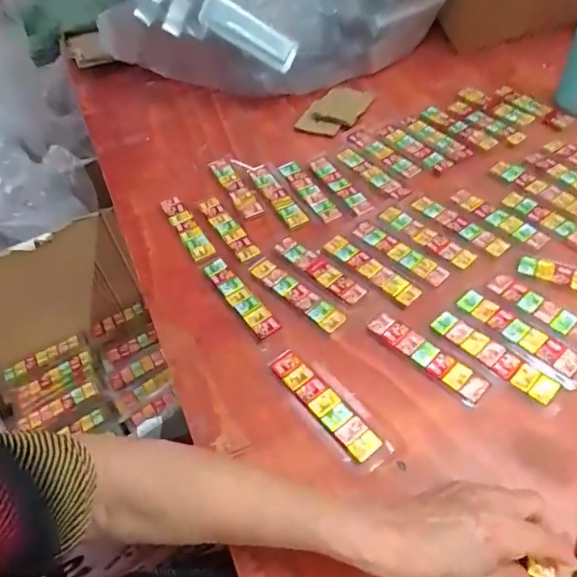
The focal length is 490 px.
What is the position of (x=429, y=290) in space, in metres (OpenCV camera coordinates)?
(0.144, 0.003, 0.497)

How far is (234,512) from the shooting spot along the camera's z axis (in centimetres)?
31.8

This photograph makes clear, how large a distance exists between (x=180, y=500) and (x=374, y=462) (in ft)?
0.524

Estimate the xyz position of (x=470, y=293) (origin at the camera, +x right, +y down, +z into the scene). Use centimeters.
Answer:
(18.2, 0.5, 48.7)

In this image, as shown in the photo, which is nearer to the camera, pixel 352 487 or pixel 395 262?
pixel 352 487

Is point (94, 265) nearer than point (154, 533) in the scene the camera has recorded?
No

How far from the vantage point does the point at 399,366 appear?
451 mm

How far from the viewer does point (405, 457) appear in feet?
1.303

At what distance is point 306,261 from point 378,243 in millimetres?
84

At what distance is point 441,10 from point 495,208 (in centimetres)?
38.7

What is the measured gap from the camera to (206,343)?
19.10 inches

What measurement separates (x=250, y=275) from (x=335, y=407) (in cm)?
17.7

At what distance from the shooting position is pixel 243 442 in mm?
418

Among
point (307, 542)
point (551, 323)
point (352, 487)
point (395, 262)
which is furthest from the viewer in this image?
point (395, 262)

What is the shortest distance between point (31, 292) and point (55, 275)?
0.189 ft

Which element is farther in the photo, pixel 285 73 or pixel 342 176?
pixel 285 73

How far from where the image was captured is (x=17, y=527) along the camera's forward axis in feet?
0.821

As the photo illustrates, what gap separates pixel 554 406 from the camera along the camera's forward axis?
1.340 feet

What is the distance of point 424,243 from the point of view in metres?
0.537

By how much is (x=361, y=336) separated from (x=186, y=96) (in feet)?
1.731

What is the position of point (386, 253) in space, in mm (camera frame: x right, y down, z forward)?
(107, -38, 532)

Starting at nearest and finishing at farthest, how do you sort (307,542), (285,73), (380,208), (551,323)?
(307,542) → (551,323) → (380,208) → (285,73)

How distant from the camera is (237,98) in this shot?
748 millimetres
